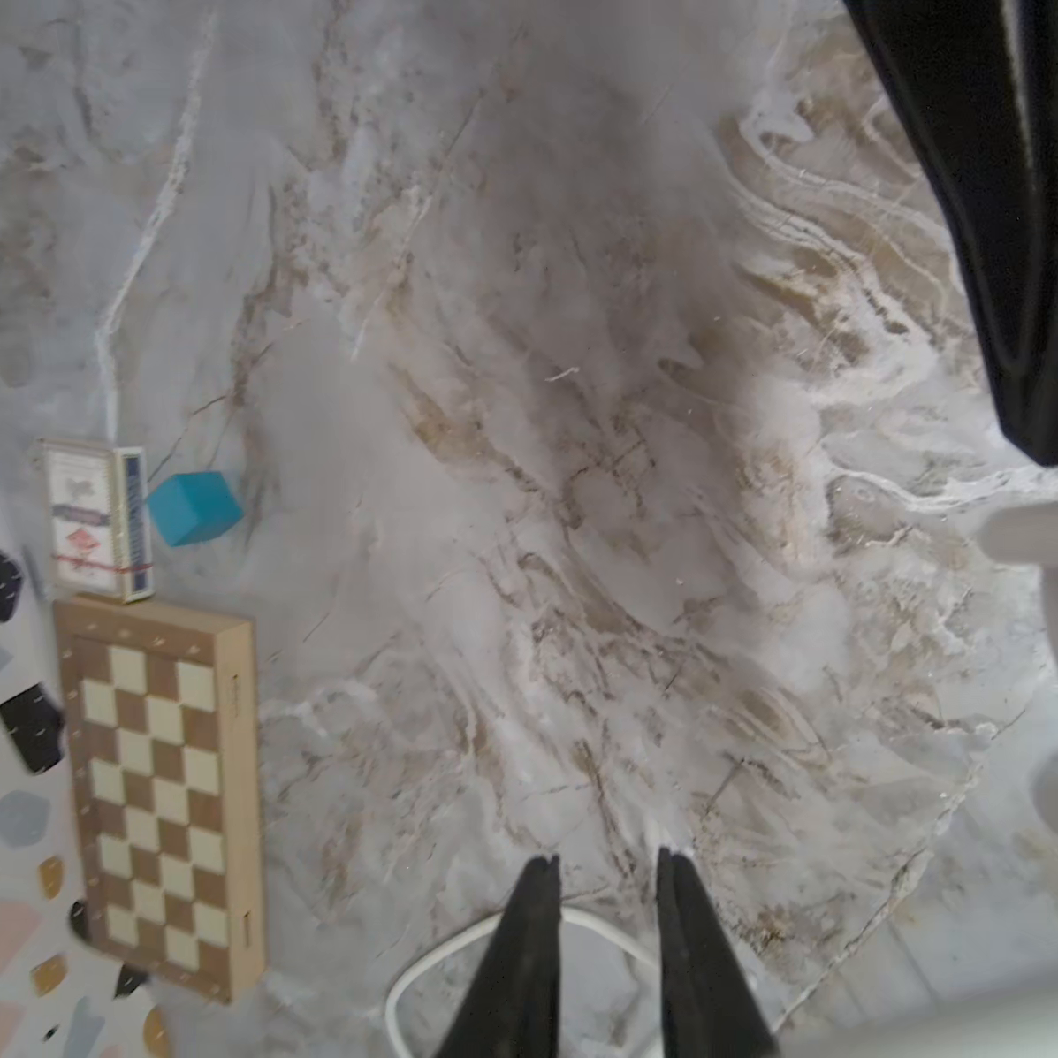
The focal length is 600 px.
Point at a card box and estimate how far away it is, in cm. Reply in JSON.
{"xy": [90, 521], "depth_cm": 35.6}
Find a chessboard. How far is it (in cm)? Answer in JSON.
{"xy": [159, 804], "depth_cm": 36.6}
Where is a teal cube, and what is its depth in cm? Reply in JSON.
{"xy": [194, 508], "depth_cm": 32.6}
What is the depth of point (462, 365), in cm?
30.2
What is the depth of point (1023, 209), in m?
0.077
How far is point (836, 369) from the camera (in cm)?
26.0
